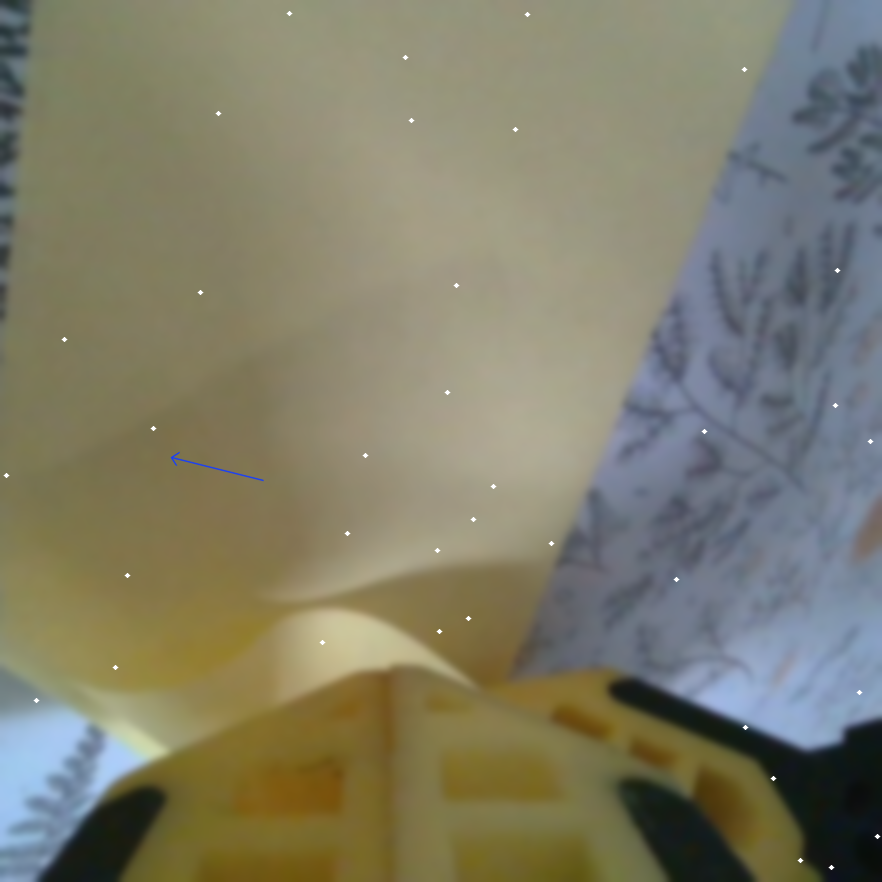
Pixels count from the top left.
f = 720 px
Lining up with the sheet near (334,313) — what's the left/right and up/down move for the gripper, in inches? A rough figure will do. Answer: left 0 / up 2
